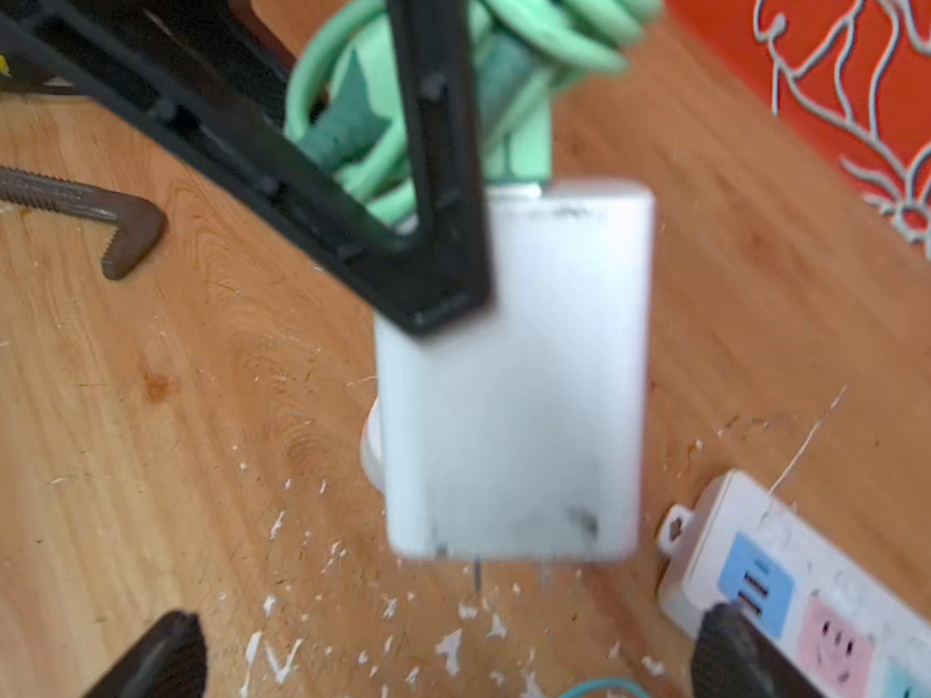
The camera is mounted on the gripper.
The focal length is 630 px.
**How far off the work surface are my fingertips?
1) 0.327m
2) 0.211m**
2

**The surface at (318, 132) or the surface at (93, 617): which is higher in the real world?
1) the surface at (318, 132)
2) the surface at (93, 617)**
1

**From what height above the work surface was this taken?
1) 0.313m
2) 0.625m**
1

